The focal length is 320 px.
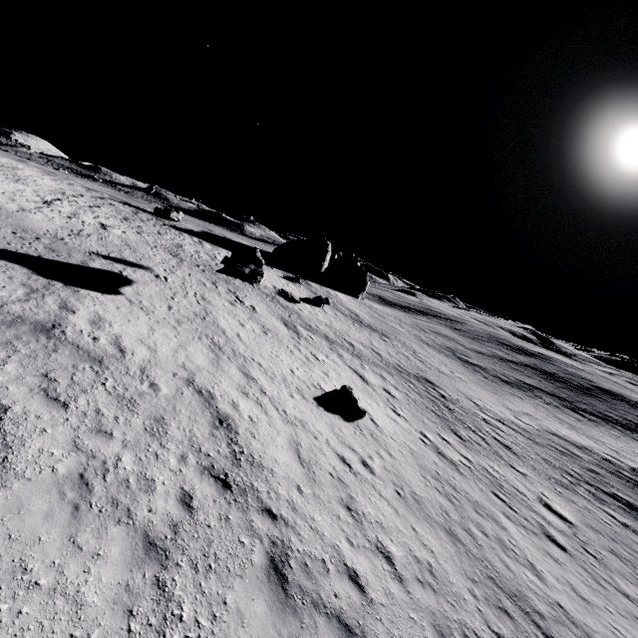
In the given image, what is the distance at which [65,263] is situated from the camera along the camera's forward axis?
13.9 m

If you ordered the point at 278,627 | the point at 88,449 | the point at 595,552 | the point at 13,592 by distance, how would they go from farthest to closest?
the point at 595,552 > the point at 88,449 > the point at 278,627 > the point at 13,592

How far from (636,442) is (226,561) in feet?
156

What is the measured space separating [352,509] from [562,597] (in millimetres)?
7667

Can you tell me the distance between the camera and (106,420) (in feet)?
24.9

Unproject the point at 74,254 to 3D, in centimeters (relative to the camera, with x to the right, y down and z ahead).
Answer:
(-1172, -308, 1528)

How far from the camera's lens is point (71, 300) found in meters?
11.5

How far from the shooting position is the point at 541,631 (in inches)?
335

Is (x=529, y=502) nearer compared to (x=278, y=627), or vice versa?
(x=278, y=627)

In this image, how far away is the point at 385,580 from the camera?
759 centimetres

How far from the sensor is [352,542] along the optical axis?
8125 millimetres

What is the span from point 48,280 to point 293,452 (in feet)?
36.2

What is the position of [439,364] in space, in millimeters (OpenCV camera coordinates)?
(14545, 5492, 38625)

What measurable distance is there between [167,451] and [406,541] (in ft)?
23.2

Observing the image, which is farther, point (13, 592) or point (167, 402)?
point (167, 402)

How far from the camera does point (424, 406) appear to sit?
71.4 ft

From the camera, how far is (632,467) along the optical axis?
27.5m

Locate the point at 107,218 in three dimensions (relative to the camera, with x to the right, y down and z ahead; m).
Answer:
(-15.73, -7.44, 23.69)

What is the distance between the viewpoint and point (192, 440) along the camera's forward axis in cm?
846

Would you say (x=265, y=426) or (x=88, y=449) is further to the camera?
(x=265, y=426)

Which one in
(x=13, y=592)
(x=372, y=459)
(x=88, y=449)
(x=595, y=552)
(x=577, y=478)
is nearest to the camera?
(x=13, y=592)

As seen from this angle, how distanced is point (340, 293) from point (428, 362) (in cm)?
2170

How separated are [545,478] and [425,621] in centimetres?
1646
